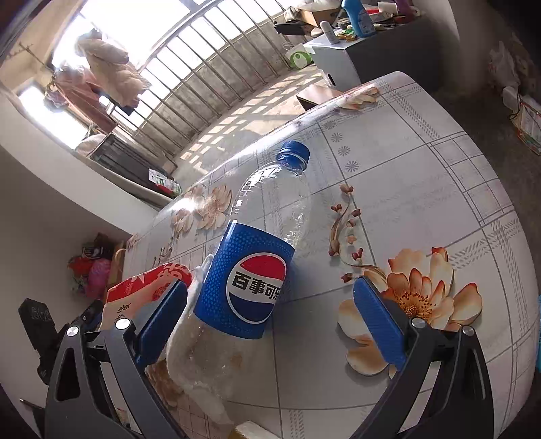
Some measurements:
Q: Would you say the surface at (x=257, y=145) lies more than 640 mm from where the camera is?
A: No
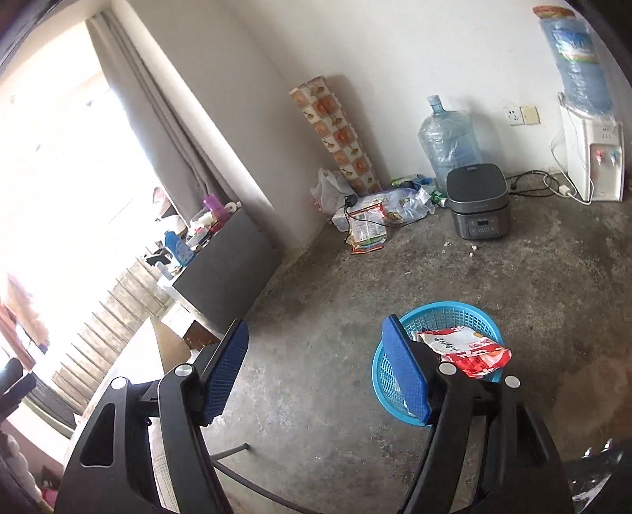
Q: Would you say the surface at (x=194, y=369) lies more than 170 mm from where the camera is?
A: No
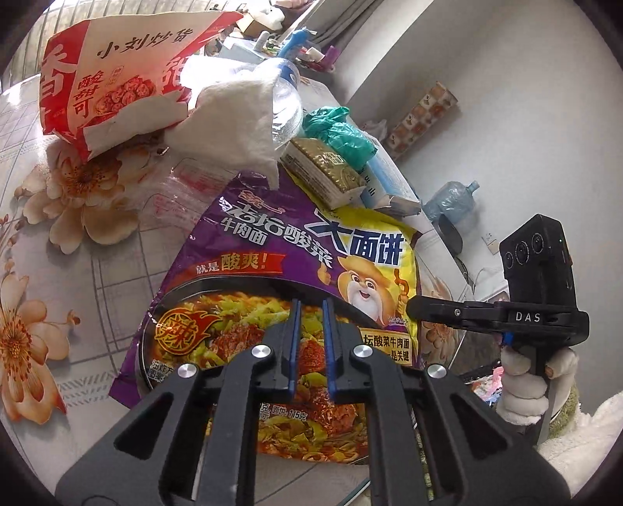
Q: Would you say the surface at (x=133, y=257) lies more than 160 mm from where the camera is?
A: No
